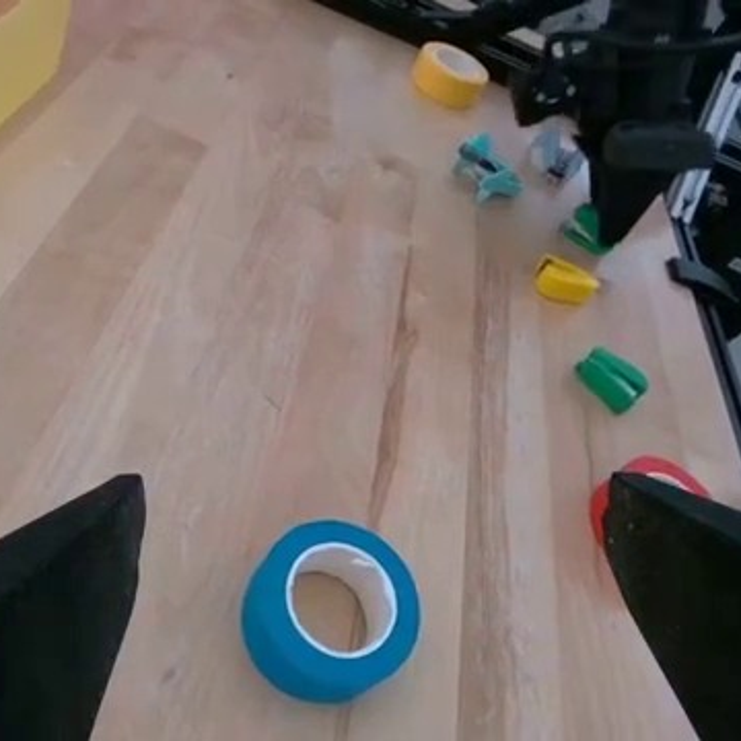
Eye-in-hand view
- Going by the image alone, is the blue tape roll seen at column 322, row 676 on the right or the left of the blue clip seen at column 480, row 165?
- Left.
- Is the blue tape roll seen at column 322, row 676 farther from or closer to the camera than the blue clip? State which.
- Closer.
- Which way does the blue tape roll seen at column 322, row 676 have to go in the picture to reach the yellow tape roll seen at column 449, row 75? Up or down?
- Up.
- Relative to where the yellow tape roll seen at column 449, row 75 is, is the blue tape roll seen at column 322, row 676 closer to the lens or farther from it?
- Closer.
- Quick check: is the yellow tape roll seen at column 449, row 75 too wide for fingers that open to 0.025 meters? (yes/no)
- Yes.
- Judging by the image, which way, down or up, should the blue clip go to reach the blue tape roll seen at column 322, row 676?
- Down.
